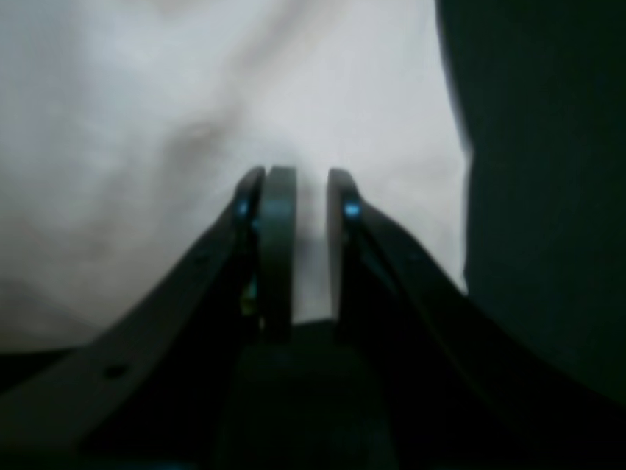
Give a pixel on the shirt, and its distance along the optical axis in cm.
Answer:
[91,149], 16.5 cm

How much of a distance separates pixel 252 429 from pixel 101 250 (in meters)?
0.103

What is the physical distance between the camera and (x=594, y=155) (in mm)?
156

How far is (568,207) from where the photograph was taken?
16.0 cm

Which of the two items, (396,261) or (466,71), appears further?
(466,71)

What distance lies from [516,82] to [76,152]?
0.584 ft

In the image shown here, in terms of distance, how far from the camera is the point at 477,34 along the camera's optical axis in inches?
5.96

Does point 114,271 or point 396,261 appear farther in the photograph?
point 114,271

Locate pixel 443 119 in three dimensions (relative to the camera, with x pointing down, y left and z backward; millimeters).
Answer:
(-45, -51, -157)

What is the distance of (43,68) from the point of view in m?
0.161

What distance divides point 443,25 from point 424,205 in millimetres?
68

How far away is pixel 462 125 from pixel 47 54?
169mm

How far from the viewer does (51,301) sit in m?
0.177

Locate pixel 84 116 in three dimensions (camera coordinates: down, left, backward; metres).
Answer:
(-0.049, 0.094, -0.163)

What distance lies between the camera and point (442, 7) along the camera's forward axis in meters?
0.150

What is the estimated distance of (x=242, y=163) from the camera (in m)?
0.164

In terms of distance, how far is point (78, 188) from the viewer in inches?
6.63
